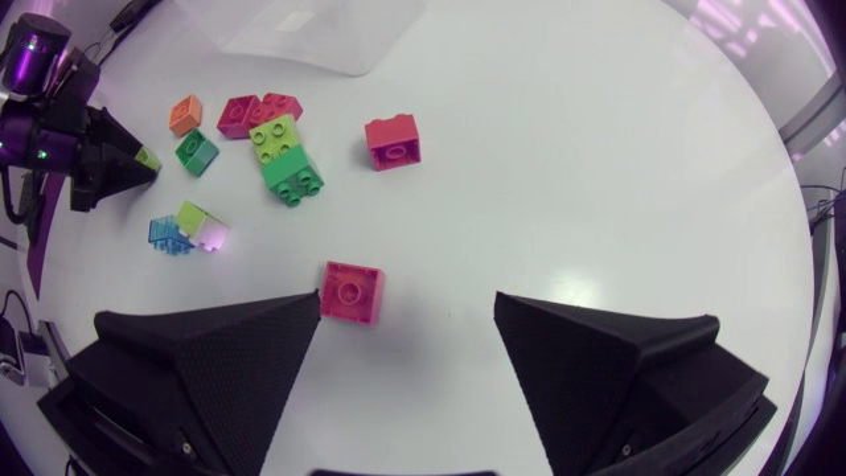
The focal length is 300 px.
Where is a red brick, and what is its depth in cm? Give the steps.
Location: (353, 291)
Edge pixels: (346, 320), (355, 265)
Size in the image = sqrt((355 - 346)**2 + (320 - 265)**2) = 56 px
Real size ~ 3.2 cm
Depth = focal length * real size / size in the image = 300 * 3.2 / 56 = 17.1 cm
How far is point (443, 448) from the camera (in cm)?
14.6
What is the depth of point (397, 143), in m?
0.18
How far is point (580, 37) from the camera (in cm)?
24.0
